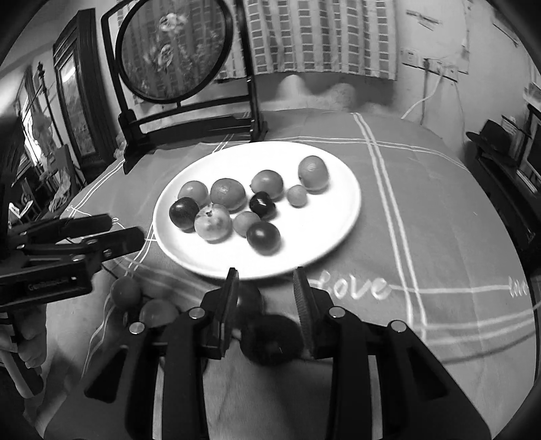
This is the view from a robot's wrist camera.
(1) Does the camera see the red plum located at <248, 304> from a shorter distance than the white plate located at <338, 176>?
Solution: yes
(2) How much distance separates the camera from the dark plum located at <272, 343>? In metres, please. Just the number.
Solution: 0.127
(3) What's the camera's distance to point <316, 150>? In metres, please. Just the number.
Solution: 0.298
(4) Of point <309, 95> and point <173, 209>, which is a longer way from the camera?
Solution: point <309, 95>
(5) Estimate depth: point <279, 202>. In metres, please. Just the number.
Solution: 0.263
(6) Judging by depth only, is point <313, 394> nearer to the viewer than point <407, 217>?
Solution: yes
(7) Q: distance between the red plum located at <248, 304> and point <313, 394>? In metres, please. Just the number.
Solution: 0.091
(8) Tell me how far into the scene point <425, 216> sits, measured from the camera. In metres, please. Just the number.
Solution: 0.206
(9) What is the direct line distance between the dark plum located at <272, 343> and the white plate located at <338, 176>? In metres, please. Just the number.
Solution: 0.214
